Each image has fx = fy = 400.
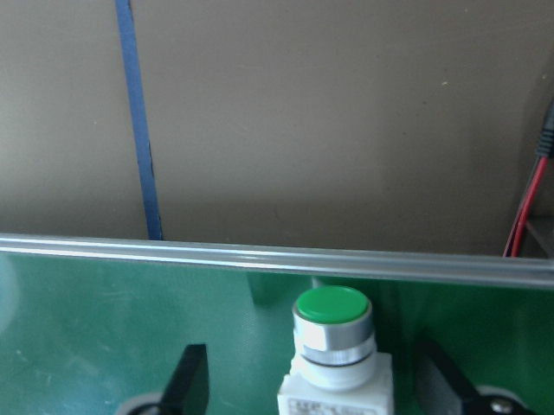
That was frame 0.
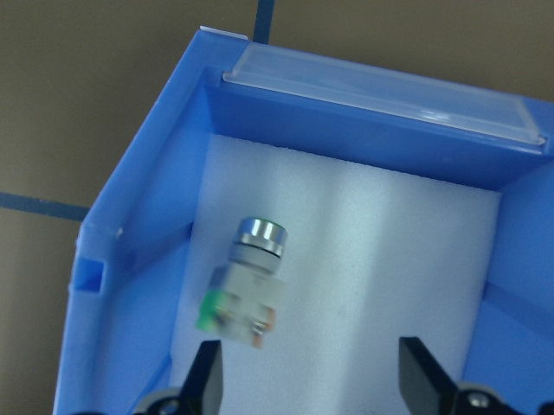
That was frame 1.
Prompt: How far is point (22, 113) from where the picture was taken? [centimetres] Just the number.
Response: 25.8

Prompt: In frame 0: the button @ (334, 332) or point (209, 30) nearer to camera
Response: button @ (334, 332)

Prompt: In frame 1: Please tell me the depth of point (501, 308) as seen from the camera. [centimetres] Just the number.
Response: 23.7

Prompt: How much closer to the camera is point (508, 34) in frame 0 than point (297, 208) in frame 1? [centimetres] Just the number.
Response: 7.7

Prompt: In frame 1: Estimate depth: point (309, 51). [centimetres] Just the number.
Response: 25.6

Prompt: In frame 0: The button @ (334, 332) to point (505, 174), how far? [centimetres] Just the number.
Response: 12.0

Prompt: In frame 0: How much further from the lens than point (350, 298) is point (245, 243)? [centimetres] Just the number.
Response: 9.7

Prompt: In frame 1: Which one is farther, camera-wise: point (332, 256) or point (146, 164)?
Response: point (332, 256)

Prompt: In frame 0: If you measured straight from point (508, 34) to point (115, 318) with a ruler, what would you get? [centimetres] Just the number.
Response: 22.4

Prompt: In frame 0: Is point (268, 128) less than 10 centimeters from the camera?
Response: No.

